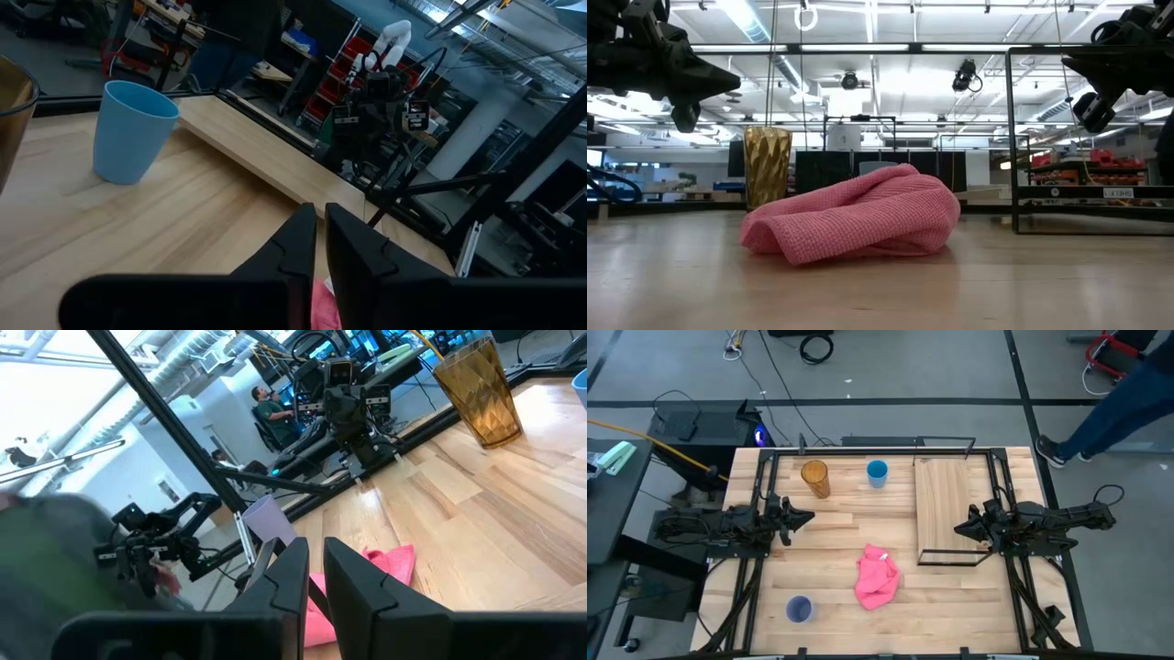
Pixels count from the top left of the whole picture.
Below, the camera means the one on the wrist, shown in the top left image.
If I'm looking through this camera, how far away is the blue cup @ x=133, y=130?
12.0 inches, roughly.

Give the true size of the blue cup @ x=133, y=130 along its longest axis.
I'd guess 4.6 inches.

